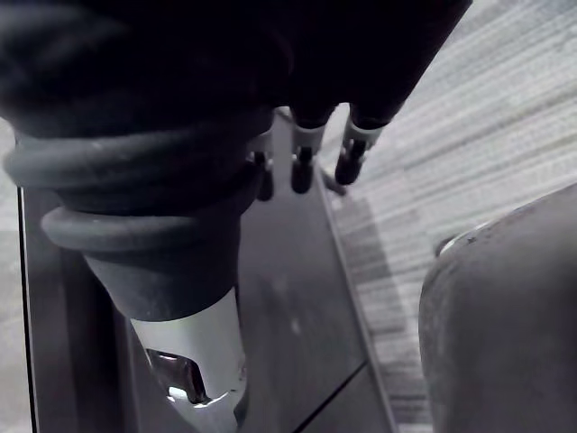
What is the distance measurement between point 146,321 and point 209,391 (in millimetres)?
30

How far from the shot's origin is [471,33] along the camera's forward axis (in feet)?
1.756

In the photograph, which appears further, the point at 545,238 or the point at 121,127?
the point at 545,238

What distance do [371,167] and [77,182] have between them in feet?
2.156

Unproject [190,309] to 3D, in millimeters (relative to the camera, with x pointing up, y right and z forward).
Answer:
(-22, -24, 72)

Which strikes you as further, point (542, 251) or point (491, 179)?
point (491, 179)

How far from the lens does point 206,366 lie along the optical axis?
0.257 feet

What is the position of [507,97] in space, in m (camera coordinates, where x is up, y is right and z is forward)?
(0.235, 0.407, 0.493)

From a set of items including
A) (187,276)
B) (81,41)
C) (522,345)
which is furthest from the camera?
(522,345)

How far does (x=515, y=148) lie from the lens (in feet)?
1.578

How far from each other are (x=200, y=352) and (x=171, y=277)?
0.085 feet

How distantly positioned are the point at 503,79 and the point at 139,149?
0.675 m

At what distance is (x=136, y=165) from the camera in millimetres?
47

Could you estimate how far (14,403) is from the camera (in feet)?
0.380

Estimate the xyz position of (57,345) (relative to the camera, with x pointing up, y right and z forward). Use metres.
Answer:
(-0.060, -0.114, 0.136)

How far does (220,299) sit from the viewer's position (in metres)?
0.077

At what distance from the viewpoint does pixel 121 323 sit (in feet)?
0.529

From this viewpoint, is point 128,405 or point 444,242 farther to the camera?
point 444,242

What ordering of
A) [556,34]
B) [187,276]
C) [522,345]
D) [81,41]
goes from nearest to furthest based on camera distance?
[81,41], [187,276], [522,345], [556,34]

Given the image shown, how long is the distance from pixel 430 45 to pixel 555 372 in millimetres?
150

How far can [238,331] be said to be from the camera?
90 millimetres

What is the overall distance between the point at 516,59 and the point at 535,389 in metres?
0.609

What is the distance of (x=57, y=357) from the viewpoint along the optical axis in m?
0.134
